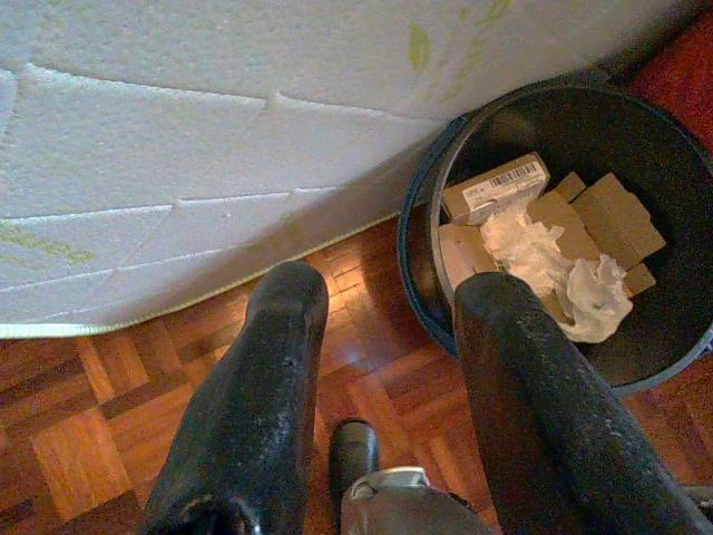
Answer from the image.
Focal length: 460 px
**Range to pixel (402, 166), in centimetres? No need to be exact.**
44

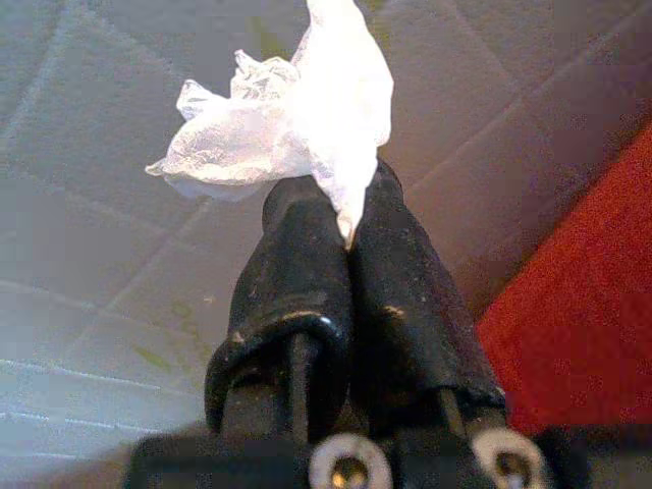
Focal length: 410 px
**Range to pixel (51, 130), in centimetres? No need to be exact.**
18

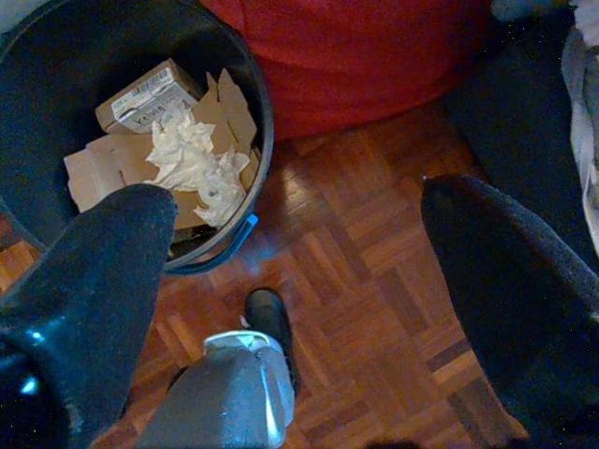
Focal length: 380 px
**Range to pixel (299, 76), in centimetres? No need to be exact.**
41

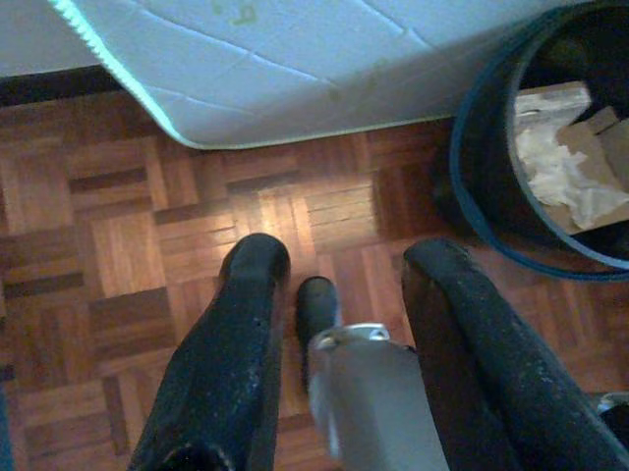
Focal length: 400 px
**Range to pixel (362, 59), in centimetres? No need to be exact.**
41

